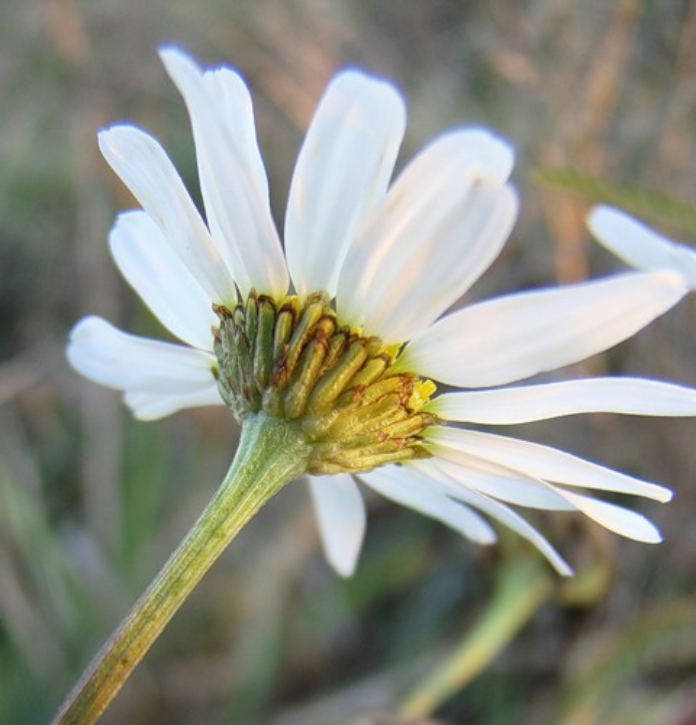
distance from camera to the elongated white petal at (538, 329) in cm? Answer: approx. 7.3 cm
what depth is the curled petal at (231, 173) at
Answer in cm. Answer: approx. 7.7 cm
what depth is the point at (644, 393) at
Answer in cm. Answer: approx. 7.4 cm
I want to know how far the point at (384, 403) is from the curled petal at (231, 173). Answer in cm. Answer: approx. 1.4 cm
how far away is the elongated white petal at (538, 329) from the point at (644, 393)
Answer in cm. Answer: approx. 0.6 cm
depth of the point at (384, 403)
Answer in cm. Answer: approx. 8.1 cm
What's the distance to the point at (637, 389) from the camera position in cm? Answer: approx. 7.4 cm
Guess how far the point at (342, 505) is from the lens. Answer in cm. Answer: approx. 9.4 cm
